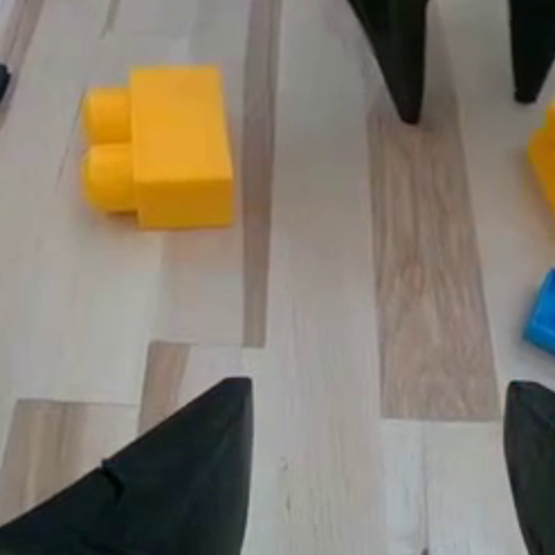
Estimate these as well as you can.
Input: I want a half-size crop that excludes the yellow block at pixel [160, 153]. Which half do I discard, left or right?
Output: left
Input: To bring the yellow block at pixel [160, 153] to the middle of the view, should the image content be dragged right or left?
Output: right
